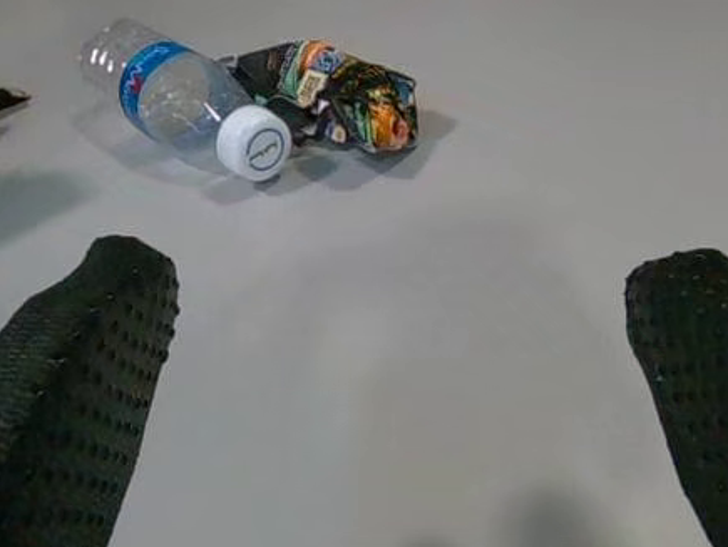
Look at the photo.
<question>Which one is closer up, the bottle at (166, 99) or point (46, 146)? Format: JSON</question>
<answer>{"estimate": "bottle at (166, 99)"}</answer>
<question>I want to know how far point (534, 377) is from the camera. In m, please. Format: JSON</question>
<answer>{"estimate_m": 0.195}</answer>
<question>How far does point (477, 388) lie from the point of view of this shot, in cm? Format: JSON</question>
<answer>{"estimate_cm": 19.6}</answer>
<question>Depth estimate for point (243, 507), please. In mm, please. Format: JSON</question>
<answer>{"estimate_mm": 178}</answer>
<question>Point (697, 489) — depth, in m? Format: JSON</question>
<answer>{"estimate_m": 0.085}</answer>
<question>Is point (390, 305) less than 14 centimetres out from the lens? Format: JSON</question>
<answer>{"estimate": false}</answer>
